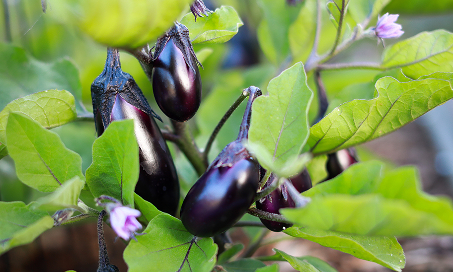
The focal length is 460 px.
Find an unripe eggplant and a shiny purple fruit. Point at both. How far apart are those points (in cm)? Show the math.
Unripe eggplant: pixel (147, 133), depth ~ 42.4 cm
Shiny purple fruit: pixel (176, 83), depth ~ 39.7 cm
Offset in the image plane ~ 5.3 cm
Depth offset = 42.4 - 39.7 = 2.7 cm
Total distance = sqrt(offset in the image plane**2 + depth offset**2) = sqrt(5.3**2 + 2.7**2) = 5.9 cm
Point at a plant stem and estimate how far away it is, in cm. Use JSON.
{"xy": [223, 122], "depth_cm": 46.2}
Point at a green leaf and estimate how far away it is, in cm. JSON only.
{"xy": [282, 120], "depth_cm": 38.7}
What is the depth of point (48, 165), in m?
0.396
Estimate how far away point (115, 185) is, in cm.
40.5
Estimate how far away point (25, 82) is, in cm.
56.6
